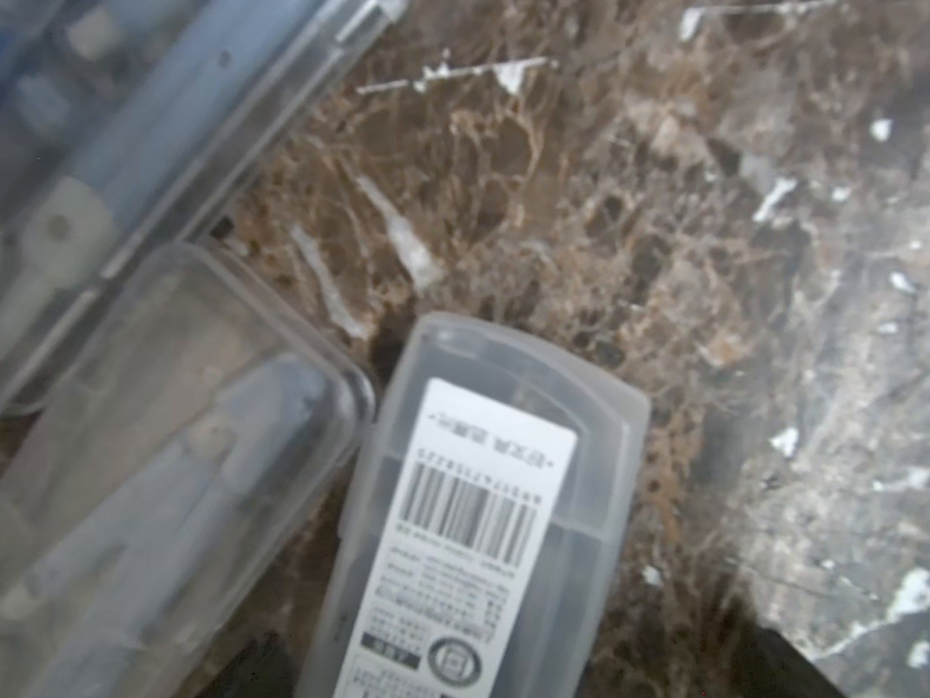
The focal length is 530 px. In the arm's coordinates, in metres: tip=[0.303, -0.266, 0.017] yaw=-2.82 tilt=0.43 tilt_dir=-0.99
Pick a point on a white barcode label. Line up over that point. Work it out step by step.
White barcode label: at (475, 537)
Going straight down, the gripper lands at: (515, 660)
Gap right in the picture ~ -0.005 m
Gap up in the picture ~ 0.026 m
Picture right, in the arm's axes = (cos(yaw), sin(yaw)) = (cos(-2.82), sin(-2.82)) = (-0.949, -0.316)
Picture up, in the arm's axes = (-sin(yaw), cos(yaw)) = (0.316, -0.949)
Move = gap right * picture right + gap up * picture up = -0.005 * (-0.949, -0.316) + 0.026 * (0.316, -0.949) = (0.013, -0.023) m
New position = tip + move = (0.303, -0.266) + (0.013, -0.023) = (0.316, -0.289) m
Length of the move = sqrt(0.013**2 + (-0.023)**2) = 0.026 m
Lined up already (within 0.02 m)? 0.026 >= 0.02, so no
